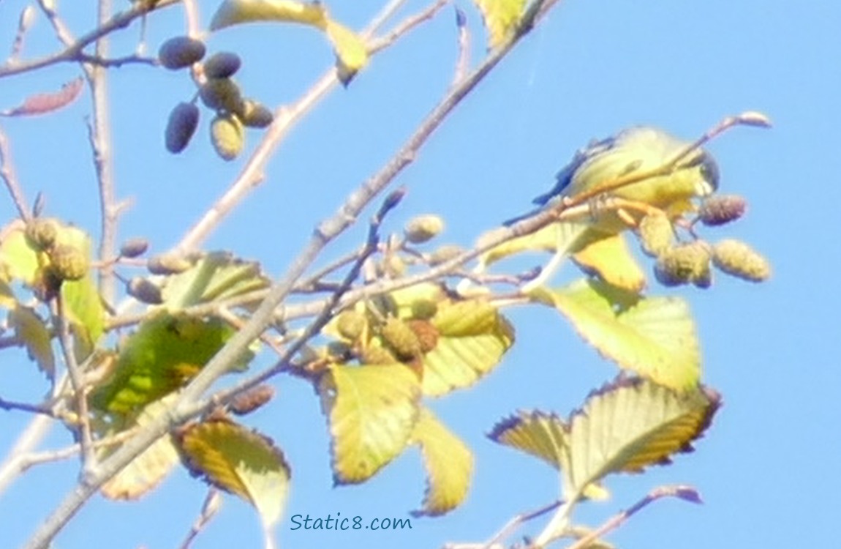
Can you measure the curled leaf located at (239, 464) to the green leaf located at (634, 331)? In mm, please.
I'd say 137 mm.
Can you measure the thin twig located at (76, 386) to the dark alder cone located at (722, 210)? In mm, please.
I'd say 216 mm.
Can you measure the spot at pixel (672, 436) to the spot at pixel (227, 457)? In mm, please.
I'd say 145 mm.
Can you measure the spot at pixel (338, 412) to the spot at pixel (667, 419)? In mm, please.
I'd say 107 mm.
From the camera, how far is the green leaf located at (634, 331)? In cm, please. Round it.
Its depth is about 88 cm.
